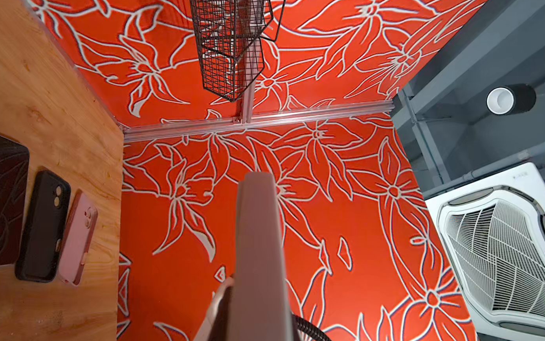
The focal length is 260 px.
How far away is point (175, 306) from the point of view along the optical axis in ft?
2.38

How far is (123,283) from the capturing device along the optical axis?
0.72 metres

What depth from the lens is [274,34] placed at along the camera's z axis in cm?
57.7

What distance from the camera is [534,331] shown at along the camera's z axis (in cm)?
180.9

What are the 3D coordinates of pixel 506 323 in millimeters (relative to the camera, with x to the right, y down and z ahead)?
(1502, 913, 1957)

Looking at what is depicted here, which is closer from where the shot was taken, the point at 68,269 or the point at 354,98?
the point at 68,269

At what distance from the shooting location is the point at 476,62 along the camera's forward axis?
2.20 m

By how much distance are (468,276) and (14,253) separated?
8.551 feet

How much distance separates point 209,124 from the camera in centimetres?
87.4

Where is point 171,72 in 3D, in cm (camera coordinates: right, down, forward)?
(-25.6, -23.3, 63.1)

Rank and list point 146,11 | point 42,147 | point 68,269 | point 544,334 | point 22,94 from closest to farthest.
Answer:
1. point 22,94
2. point 42,147
3. point 68,269
4. point 146,11
5. point 544,334

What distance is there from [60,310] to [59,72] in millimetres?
388

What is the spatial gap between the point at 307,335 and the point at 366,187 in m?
0.88

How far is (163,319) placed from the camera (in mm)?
712

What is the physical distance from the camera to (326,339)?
31.9 cm

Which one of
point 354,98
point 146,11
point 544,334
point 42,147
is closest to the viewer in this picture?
point 42,147

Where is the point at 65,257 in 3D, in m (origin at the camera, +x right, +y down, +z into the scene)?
(-0.352, 0.137, 0.429)

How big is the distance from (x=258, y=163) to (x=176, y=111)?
30.4 cm

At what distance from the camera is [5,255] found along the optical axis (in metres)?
0.30

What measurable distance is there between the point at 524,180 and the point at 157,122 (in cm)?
205.0

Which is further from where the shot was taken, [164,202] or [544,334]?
[544,334]

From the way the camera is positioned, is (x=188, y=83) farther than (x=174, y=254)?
No

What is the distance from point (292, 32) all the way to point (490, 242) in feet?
6.84
